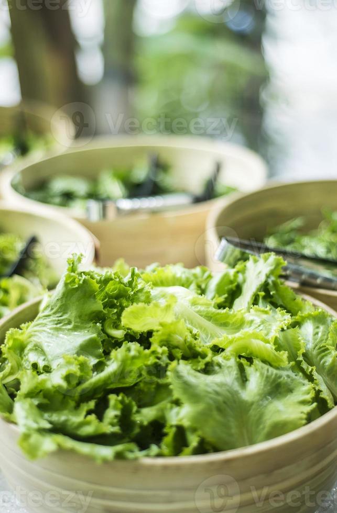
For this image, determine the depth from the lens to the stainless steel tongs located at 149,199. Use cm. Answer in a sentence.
The stainless steel tongs located at 149,199 has a depth from the camera of 107.4 cm.

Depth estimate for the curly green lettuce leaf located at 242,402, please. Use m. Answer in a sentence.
Along the camera's viewing axis, the curly green lettuce leaf located at 242,402 is 0.691 m out.

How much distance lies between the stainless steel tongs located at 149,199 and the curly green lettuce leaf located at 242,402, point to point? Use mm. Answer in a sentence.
From the stainless steel tongs located at 149,199 to the curly green lettuce leaf located at 242,402 it is 443 mm.

